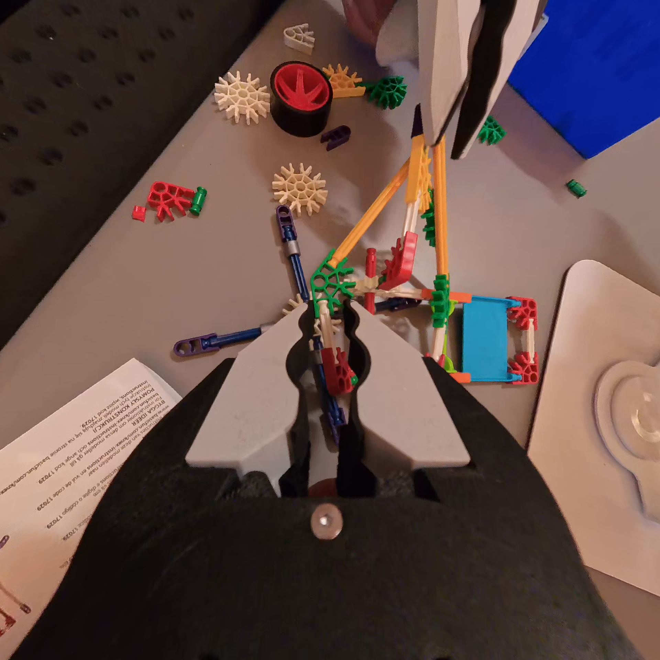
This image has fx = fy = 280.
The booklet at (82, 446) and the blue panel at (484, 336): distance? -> ~23.7 cm
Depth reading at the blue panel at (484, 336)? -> ~19.5 cm
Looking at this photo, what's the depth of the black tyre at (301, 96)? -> ~19.9 cm
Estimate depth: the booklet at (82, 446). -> ~12.7 cm
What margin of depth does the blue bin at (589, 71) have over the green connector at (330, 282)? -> ~6.7 cm
